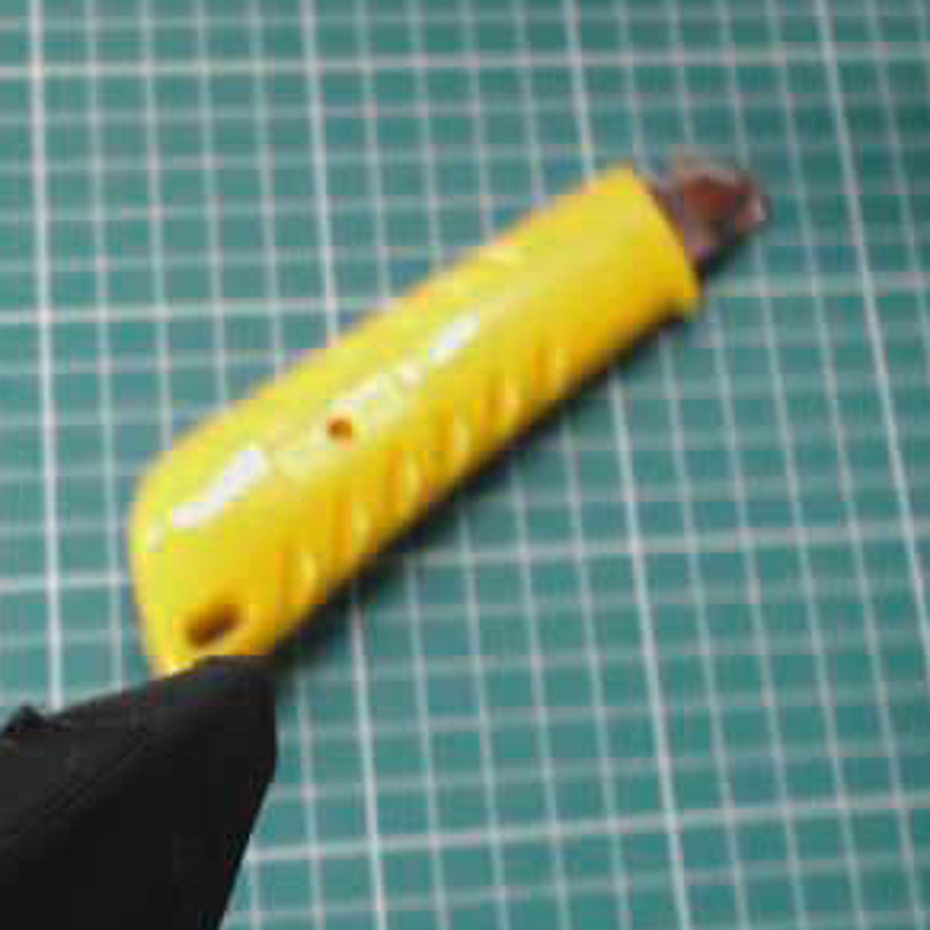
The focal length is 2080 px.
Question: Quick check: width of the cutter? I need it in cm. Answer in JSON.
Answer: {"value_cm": 3.1}

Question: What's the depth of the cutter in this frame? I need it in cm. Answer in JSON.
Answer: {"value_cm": 33.6}

